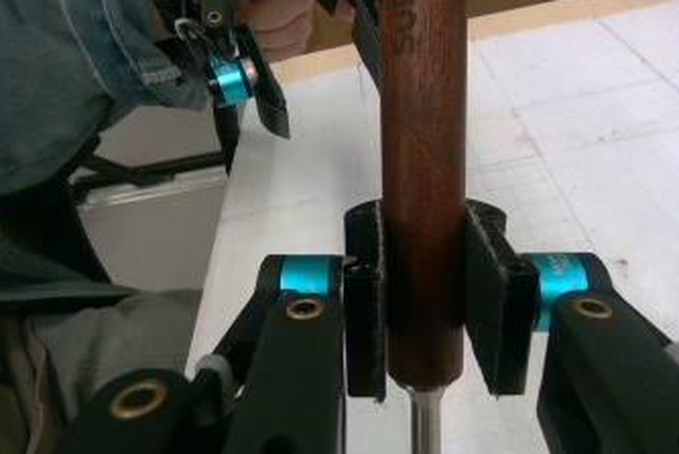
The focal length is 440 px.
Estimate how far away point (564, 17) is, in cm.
49.4
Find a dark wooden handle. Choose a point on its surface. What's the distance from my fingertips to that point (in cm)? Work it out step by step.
Where the fingertips would meet: pixel (411, 246), depth ~ 11.2 cm
Dark wooden handle: pixel (421, 3), depth ~ 8.0 cm
Forward = object depth - fingertip depth = 8.0 - 11.2 = -3.2 cm
Right of the fingertips ~ -0.1 cm
Down from the fingertips ~ -4.6 cm
Distance = sqrt(forward**2 + right**2 + down**2) = sqrt((-3.2)**2 + (-0.1)**2 + (-4.6)**2) = 5.6 cm
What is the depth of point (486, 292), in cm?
8.1
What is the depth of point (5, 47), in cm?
28.1
